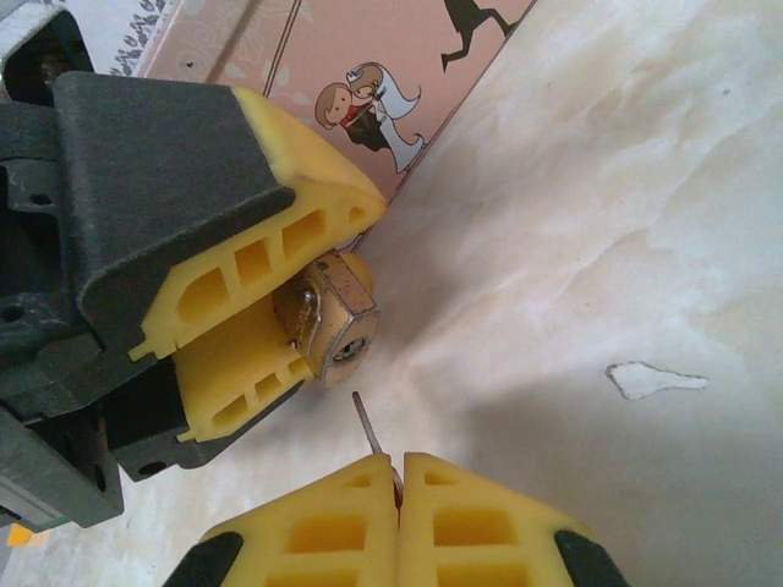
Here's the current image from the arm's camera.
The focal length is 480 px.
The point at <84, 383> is 0.08 meters above the table.
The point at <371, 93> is 0.03 meters above the table.
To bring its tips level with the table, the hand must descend 0.02 meters.
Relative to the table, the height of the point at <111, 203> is 0.08 meters.
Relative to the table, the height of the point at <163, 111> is 0.08 meters.
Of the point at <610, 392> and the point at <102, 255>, the point at <102, 255> is higher.
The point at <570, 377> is 0.00 meters above the table.
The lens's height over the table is 0.09 meters.
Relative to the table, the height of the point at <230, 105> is 0.07 meters.
